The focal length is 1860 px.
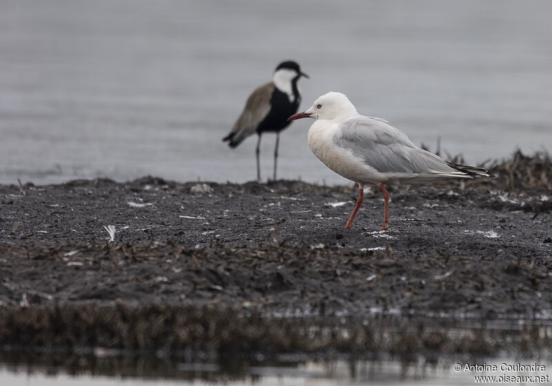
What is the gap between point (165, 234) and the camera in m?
17.4

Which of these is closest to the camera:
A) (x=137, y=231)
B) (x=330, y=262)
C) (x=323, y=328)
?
(x=323, y=328)

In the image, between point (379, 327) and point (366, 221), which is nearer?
point (379, 327)

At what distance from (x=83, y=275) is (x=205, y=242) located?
3003mm

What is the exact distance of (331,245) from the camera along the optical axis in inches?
643

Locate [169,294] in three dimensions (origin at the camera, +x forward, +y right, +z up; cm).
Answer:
(1330, -76, -73)

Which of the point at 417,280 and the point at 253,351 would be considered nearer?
the point at 253,351

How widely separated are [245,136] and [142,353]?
21.1 m

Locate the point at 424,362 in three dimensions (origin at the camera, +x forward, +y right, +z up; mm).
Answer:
(11227, 897, -1021)

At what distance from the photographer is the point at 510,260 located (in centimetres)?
1602

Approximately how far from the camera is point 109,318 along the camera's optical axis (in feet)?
38.5

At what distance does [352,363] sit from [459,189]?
12262mm

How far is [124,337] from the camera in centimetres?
1144

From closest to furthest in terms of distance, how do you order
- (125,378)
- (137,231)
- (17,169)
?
(125,378)
(137,231)
(17,169)

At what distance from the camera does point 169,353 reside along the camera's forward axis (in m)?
11.3

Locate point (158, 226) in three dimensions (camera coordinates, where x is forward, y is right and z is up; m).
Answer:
(18.12, -1.15, -0.33)

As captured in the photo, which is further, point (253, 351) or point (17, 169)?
point (17, 169)

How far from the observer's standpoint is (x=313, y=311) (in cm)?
1327

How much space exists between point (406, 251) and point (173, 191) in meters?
6.62

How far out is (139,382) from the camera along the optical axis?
10.3 meters

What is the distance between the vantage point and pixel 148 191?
2236 cm

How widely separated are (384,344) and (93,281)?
9.40 feet

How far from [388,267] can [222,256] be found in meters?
1.31
